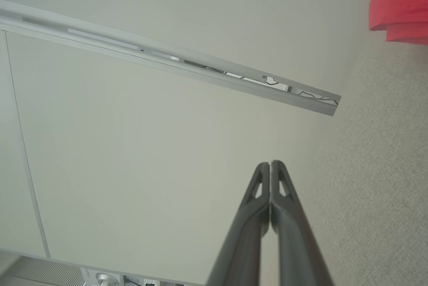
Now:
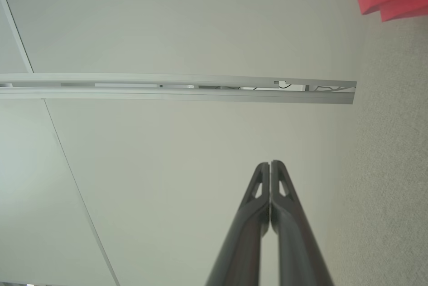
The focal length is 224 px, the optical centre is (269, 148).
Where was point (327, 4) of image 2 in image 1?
[329, 15]
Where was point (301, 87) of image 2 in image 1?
[285, 88]
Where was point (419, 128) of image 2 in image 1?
[394, 146]
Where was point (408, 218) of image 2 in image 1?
[368, 225]
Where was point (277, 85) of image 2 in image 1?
[265, 80]
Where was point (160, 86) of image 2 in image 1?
[142, 49]
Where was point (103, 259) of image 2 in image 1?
[36, 222]
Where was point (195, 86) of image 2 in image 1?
[181, 60]
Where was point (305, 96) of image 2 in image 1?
[288, 97]
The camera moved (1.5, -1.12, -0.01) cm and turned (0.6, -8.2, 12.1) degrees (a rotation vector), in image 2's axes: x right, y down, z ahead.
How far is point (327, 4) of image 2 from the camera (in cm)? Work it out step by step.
Same point in image 1: (329, 15)
Lens distortion: small
Without the rotation = (329, 15) rotated by (-0.6, 8.2, -12.1) degrees = (333, -1)
Parallax in x = 333 - 327 = 6 px, too small to triangulate
Estimated depth ≈ 58.3 cm
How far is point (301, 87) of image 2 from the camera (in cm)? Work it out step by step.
Same point in image 1: (285, 88)
Lens distortion: small
Without the rotation = (285, 88) rotated by (-0.6, 8.2, -12.1) degrees = (304, 84)
Parallax in x = 304 - 301 = 3 px, too small to triangulate
Estimated depth ≈ 67.4 cm
